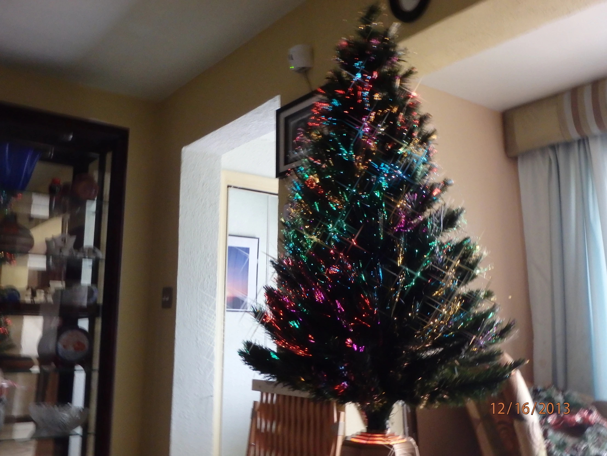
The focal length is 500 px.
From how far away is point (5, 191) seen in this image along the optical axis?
6.31 feet

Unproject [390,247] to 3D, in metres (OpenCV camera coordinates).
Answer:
(0.16, 0.04, 0.92)

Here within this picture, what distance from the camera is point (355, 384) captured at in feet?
2.88

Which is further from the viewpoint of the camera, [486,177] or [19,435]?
[486,177]

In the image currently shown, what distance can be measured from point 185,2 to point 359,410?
5.10 ft

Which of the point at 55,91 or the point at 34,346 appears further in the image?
the point at 55,91

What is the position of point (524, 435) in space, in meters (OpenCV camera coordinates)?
(0.59, 0.55, 1.33)

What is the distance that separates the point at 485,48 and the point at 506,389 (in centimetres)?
98

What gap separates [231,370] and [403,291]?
2.12 meters

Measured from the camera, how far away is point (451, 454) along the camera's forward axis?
1.65 metres

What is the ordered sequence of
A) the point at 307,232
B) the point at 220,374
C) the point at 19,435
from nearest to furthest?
the point at 307,232, the point at 19,435, the point at 220,374

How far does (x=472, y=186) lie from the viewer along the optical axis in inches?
81.7

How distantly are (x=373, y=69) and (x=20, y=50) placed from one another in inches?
72.1

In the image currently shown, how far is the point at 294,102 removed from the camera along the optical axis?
1.73 meters

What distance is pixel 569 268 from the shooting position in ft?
6.93

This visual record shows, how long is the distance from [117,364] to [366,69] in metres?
1.94

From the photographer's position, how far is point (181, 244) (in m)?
2.36

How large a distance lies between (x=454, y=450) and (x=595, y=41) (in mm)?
1515

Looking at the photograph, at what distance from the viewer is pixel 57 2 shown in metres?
1.83

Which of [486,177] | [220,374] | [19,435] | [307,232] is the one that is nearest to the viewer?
[307,232]

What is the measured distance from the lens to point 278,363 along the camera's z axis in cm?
95

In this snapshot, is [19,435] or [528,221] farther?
[528,221]

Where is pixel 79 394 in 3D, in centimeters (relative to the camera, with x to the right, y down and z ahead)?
(-88, 66, 196)
